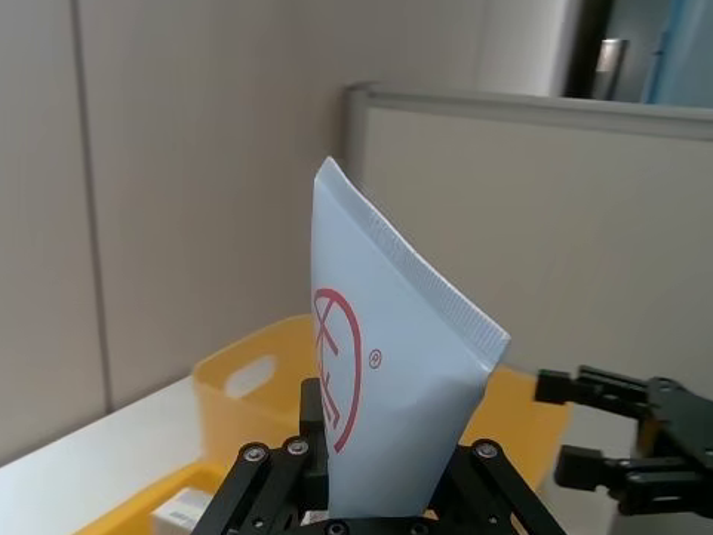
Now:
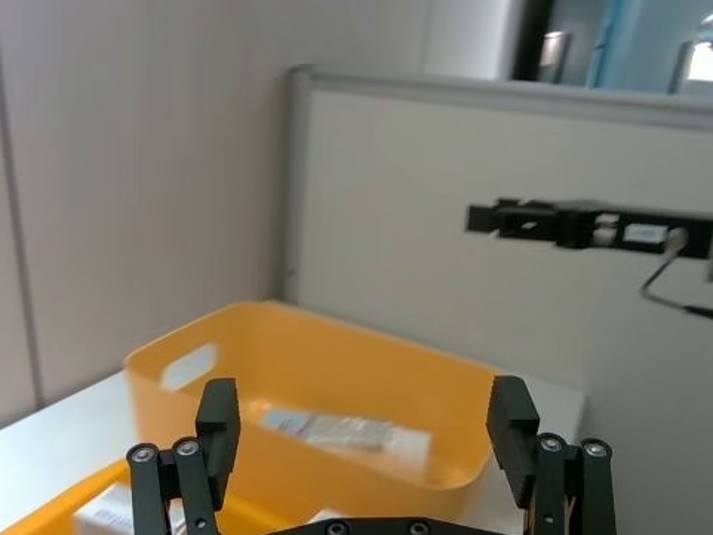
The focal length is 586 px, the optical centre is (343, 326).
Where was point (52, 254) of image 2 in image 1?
[126, 267]
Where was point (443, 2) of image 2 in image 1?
[498, 15]
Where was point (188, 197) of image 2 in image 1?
[250, 212]
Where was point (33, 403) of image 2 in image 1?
[103, 407]
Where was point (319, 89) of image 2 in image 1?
[376, 107]
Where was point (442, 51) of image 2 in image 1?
[496, 63]
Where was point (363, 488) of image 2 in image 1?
hidden
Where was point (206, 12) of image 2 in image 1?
[270, 37]
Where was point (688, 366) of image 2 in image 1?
out of view
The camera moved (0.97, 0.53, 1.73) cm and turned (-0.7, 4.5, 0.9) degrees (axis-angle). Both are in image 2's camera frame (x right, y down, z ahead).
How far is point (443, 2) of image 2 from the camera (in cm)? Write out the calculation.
Same point in image 1: (498, 15)
Lens distortion: small
Without the rotation = (498, 15) rotated by (0.7, -4.5, -0.9) degrees = (446, 9)
Shift in y = 9 - 2 = 7 px, too small to triangulate
Estimated depth: about 114.7 cm
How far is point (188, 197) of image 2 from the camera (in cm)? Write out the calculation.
Same point in image 1: (250, 212)
Lens distortion: small
Without the rotation = (250, 212) rotated by (0.7, -4.5, -0.9) degrees = (200, 205)
Shift in x = 200 - 188 = 12 px
Pixels from centre = 200 - 343 = -143 px
Depth = (focal length * move right - pixels from centre * move ahead) / shift = (586 * 0.97 - (-143) * 1.73) / 12 = (568.42 - (-247.39)) / 12 = 815.81 / 12 = 68.0 cm
